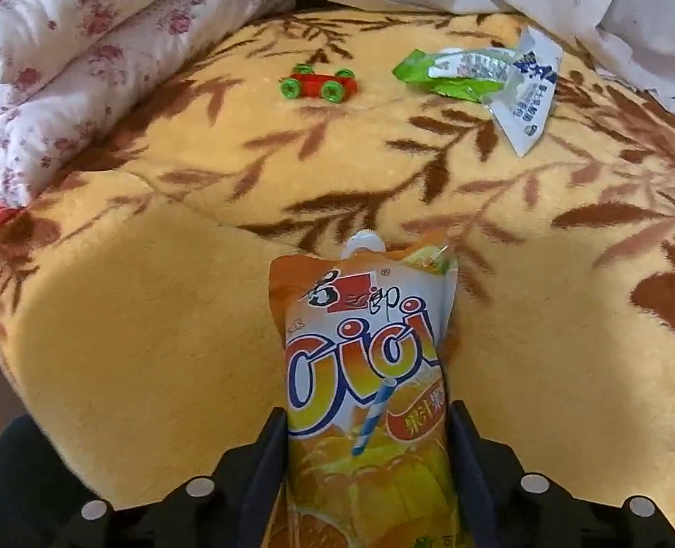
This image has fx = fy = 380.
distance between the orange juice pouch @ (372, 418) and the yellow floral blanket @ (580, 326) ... 14.7 centimeters
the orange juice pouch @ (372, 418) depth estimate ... 10.1 centimeters
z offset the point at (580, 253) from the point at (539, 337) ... 2.9 centimeters
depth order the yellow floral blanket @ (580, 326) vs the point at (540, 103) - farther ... the point at (540, 103)
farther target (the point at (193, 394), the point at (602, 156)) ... the point at (602, 156)
